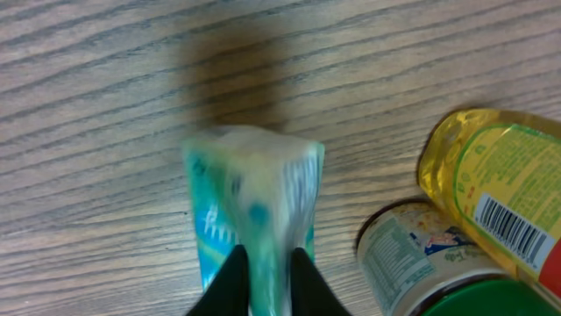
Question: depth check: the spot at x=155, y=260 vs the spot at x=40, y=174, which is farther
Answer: The spot at x=155, y=260

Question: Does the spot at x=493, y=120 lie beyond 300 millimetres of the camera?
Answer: No

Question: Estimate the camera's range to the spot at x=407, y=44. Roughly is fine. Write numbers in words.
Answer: One hundred thirty-six millimetres

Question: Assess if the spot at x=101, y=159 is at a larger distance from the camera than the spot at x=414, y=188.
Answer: No

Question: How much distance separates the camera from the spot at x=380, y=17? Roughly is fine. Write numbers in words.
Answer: One hundred thirty millimetres

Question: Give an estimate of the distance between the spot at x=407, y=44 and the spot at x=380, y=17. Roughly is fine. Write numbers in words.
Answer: Nineteen millimetres

